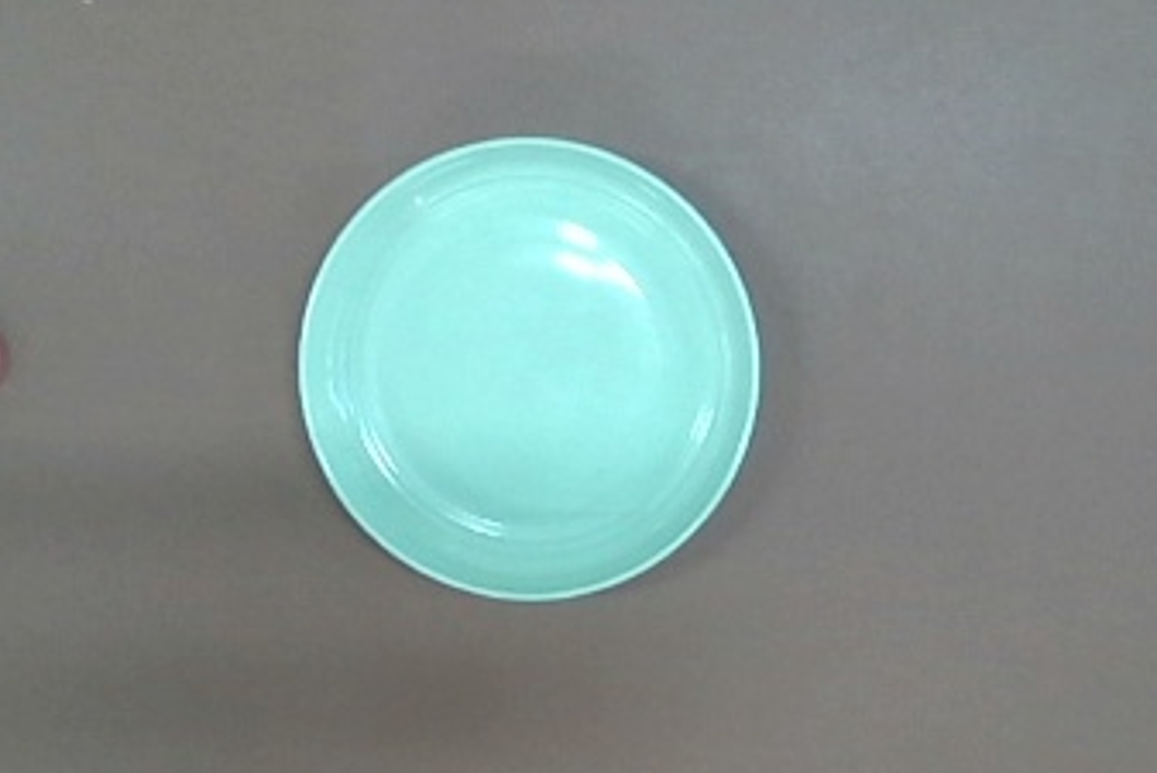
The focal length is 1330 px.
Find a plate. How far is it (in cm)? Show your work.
Pixel: (533, 331)
Endpoints: (528, 139), (528, 599)
Apparent size = 599 − 139 = 460 px
Physical size ≈ 19.8 cm
Distance from the camera = focal length × physical size / apparent size = 1330 × 19.8 / 460 = 57.2 cm
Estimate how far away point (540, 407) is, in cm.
59.5
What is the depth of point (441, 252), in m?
0.58
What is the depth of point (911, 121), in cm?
57.0
